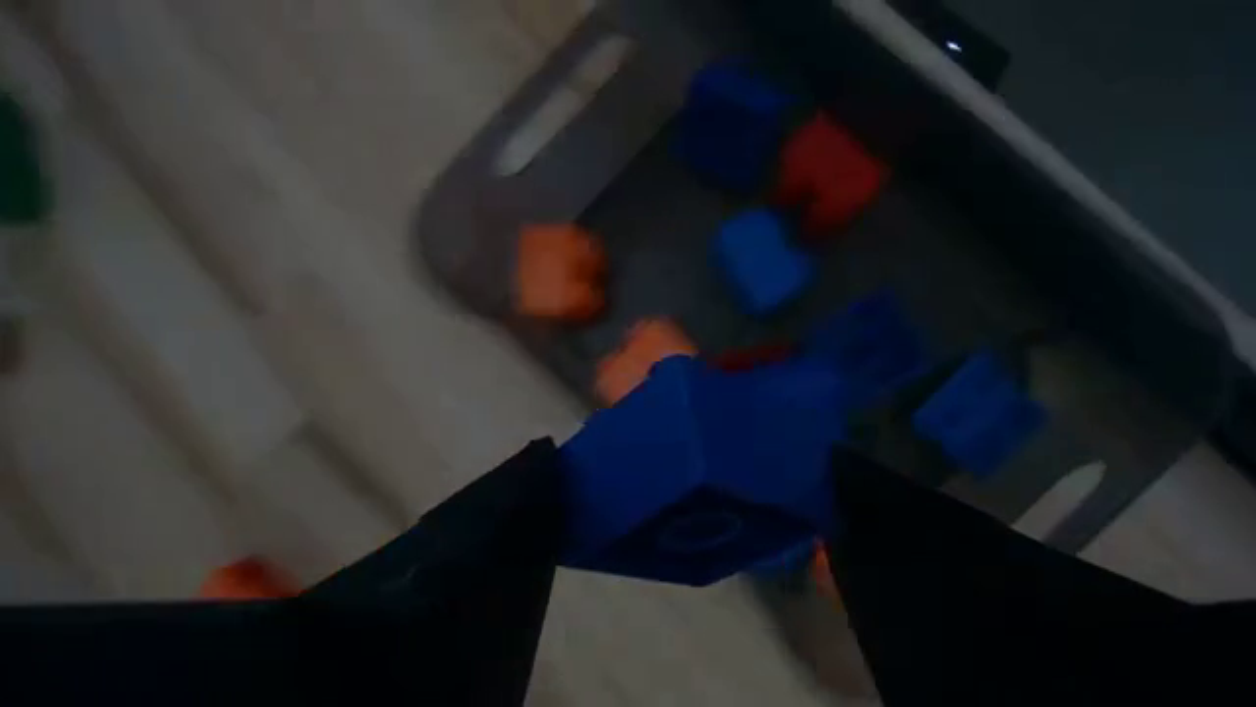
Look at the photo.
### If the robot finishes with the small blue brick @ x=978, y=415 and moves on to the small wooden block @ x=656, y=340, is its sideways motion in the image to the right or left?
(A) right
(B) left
(B) left

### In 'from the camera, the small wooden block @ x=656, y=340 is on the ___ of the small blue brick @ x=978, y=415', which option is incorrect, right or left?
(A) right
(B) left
(A) right

